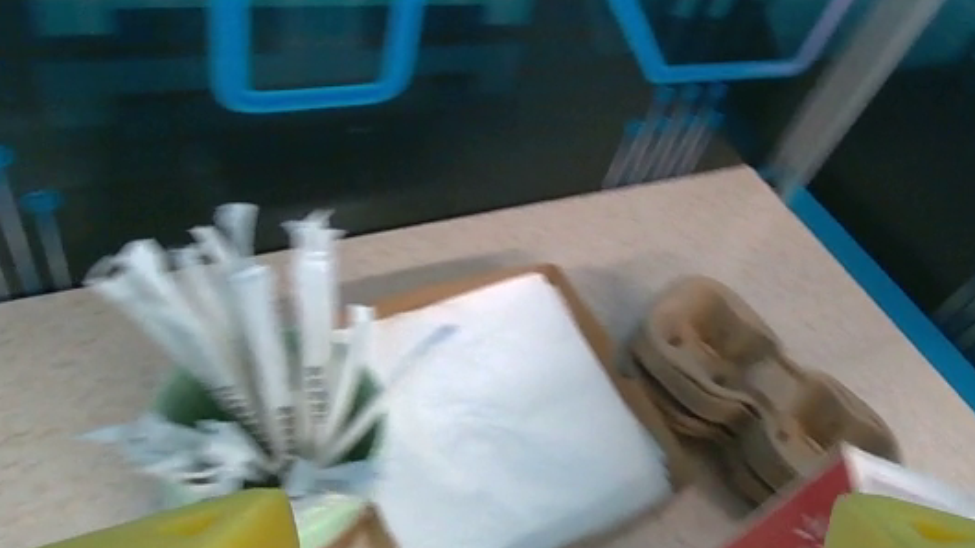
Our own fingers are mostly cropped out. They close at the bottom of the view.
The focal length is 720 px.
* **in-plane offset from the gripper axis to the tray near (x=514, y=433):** 3.3 centimeters left, then 26.8 centimeters down
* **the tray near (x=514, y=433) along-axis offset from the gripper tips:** 33.6 centimeters
